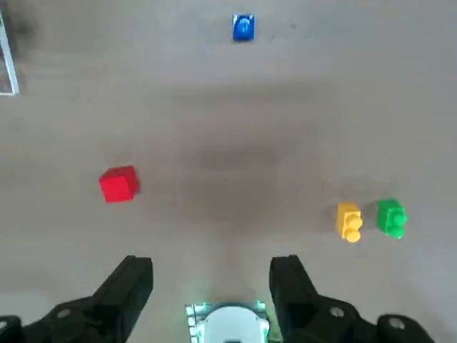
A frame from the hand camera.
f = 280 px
gripper aperture needed for the blue wooden cube near (243, 21) (centimeters)? Reply in plain English.
About 3 cm.
open gripper how much for the red wooden cube near (119, 184) (centimeters)? Reply in plain English.
Maybe 7 cm.
Which is the far one, the blue wooden cube near (243, 21) or the red wooden cube near (119, 184)? Reply in plain English.
It's the red wooden cube.
